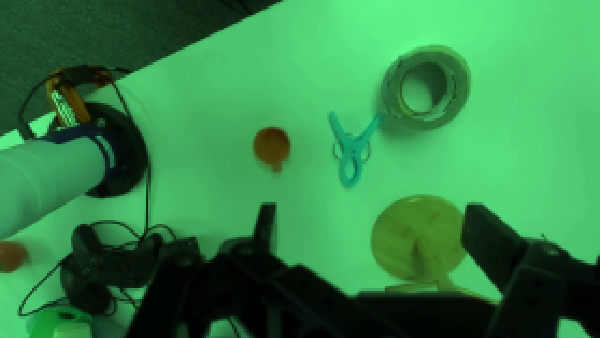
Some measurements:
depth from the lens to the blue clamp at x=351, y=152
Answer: Roughly 536 millimetres.
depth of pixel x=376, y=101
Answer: Roughly 522 millimetres.
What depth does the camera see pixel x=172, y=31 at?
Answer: Roughly 1212 millimetres.
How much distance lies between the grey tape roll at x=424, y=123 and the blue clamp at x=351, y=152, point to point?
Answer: Roughly 120 millimetres.
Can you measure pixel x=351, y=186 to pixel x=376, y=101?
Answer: Roughly 143 millimetres.
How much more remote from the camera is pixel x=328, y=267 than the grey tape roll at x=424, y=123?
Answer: Roughly 164 millimetres.
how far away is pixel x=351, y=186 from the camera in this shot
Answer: Roughly 570 millimetres.
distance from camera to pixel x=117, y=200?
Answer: Roughly 599 millimetres.
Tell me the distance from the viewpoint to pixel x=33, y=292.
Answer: Roughly 672 millimetres.
